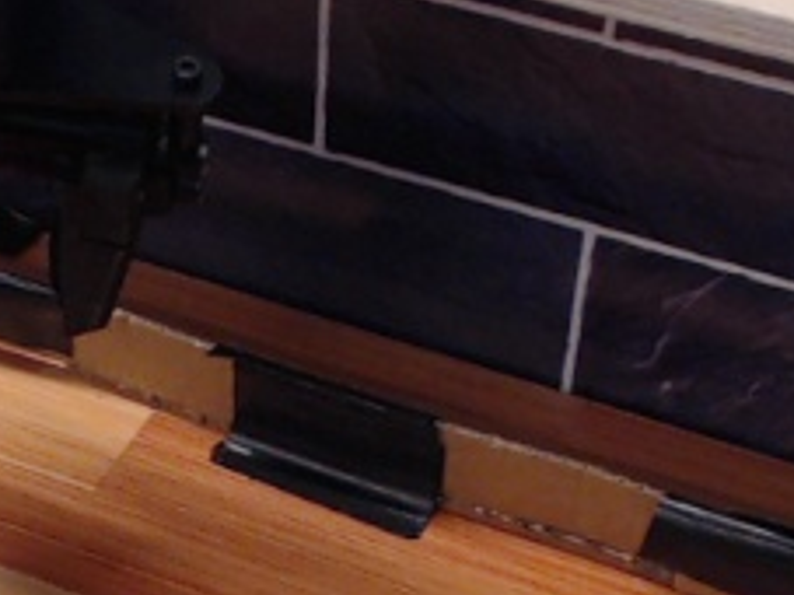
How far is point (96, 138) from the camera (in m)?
0.407
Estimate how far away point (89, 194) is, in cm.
40.0
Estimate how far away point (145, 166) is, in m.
0.401
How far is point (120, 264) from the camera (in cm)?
41.6
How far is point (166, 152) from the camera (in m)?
0.403
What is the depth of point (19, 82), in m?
0.389
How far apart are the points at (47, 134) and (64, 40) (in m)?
0.019
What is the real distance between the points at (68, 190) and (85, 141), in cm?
1.3
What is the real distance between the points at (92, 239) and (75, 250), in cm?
0.5
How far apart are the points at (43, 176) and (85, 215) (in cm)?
1.5
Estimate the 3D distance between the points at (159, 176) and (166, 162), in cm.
0.3
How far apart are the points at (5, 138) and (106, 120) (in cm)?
2.1
